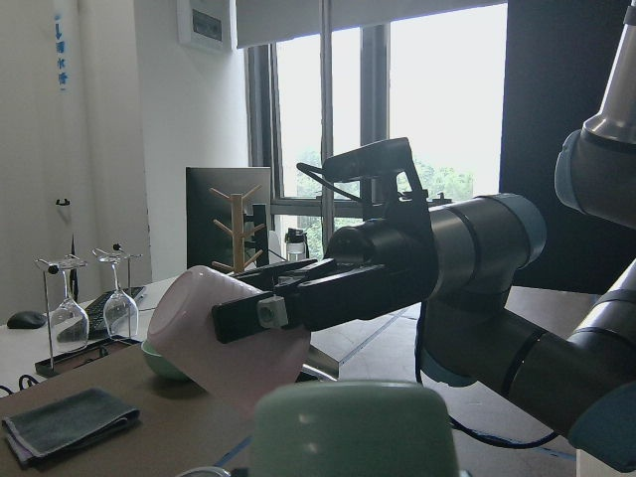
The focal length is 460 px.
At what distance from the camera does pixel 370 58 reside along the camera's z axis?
2.85 meters

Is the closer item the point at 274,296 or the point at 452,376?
the point at 274,296

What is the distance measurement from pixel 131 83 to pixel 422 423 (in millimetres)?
2572

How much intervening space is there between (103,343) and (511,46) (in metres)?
2.25

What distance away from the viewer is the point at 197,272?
26.6cm

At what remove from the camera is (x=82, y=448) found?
57.4 centimetres

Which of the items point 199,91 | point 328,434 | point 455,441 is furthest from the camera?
point 199,91

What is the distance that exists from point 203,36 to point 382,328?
234.5cm

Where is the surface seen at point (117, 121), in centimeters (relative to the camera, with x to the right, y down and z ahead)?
(-106.2, -63.2, 244.5)

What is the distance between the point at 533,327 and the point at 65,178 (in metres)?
2.79

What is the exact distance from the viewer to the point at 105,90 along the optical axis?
2.44m

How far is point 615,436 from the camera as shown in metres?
0.32

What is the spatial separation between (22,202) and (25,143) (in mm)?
326

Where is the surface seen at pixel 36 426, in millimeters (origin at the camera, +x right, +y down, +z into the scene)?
(-370, 243, 603)

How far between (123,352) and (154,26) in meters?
2.12

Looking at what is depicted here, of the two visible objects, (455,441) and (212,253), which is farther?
(212,253)

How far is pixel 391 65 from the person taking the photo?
112.76 inches

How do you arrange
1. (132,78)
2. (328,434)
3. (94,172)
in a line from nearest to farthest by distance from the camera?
(328,434) → (132,78) → (94,172)

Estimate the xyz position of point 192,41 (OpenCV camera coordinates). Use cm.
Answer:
(-72.0, -114.2, 263.7)

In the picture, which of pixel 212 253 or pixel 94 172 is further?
pixel 94 172

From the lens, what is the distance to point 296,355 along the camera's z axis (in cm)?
28.0

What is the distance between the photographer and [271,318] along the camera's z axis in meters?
0.26

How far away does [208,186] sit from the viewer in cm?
125.2
